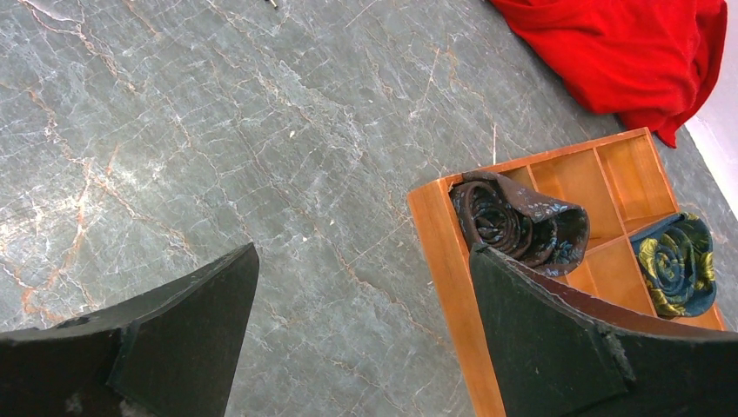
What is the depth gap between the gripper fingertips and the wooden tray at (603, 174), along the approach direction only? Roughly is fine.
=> About 0.15 m.
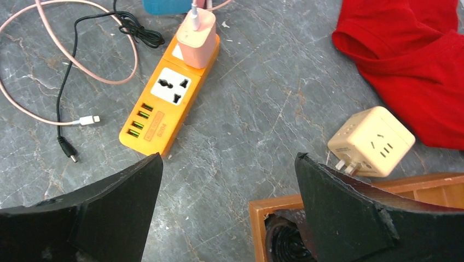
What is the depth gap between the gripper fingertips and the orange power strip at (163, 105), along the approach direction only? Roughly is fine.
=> About 0.10 m.
